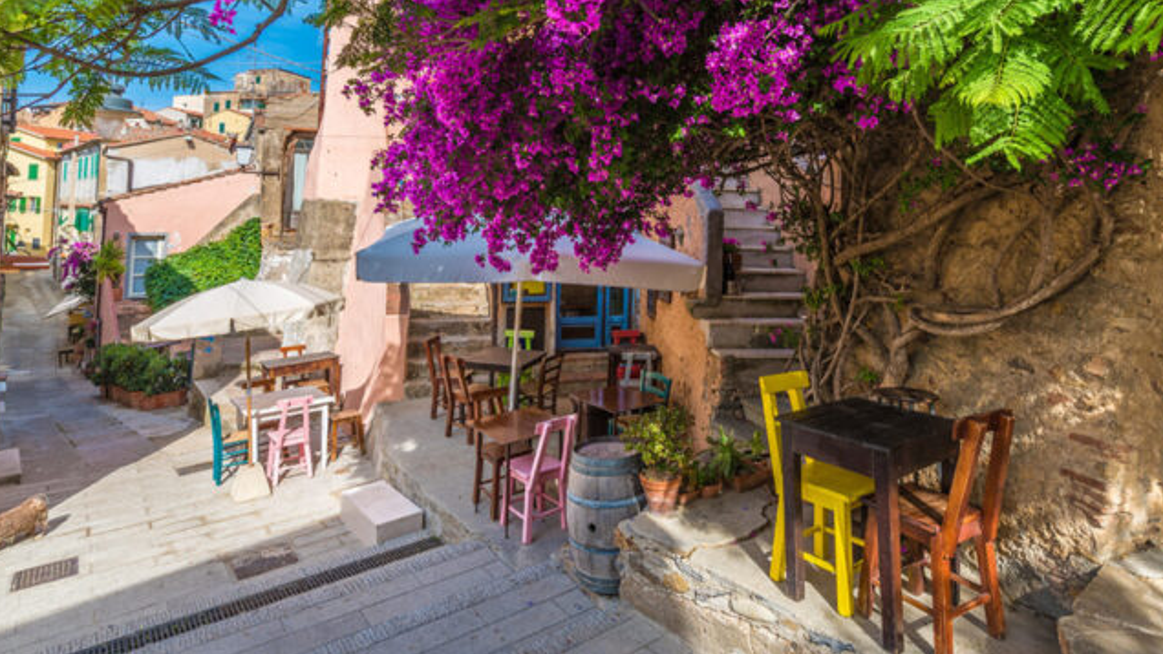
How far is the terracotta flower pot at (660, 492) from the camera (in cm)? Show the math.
Edge pixels: (639, 479), (682, 479)
Physical span ≈ 28.8 cm
Span in pixels = 682 - 639 = 43 px
Focal length ≈ 650 px
Depth = focal length * physical span / span in pixels = 650 * 28.8 / 43 = 435.3 cm
